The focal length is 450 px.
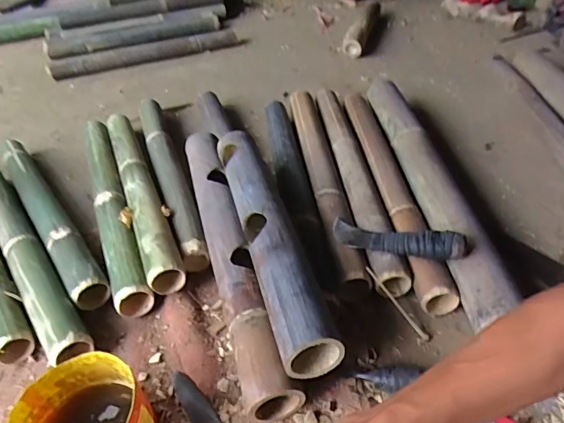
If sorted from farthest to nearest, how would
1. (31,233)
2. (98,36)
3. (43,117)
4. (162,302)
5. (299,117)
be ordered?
1. (98,36)
2. (43,117)
3. (299,117)
4. (31,233)
5. (162,302)

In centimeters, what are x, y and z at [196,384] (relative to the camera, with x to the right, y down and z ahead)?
(-11.8, 23.8, 62.1)

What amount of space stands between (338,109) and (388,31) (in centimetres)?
70.4

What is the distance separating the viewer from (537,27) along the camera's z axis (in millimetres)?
1231

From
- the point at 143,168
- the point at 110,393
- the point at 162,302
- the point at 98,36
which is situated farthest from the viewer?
the point at 98,36

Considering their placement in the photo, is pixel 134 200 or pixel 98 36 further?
pixel 98 36

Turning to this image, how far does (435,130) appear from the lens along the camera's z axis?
38.83 inches

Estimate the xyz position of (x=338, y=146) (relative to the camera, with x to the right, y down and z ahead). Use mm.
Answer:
(118, -137, 944)

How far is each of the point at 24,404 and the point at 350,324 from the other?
427 millimetres

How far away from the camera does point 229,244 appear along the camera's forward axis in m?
0.699

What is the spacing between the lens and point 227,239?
2.322 feet

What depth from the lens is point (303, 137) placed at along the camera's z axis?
1011mm

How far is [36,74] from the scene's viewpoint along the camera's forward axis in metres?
1.538

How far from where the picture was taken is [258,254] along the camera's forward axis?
631mm

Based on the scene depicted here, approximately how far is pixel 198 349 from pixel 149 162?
47.1cm

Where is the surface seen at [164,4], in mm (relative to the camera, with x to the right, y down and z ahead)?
(-481, -847, 1844)

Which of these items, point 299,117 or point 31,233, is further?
point 299,117

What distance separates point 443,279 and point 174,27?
5.178 feet

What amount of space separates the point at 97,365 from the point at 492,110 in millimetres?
977

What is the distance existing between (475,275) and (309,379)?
11.10 inches

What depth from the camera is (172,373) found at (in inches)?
25.04

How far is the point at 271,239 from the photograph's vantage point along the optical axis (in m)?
0.638
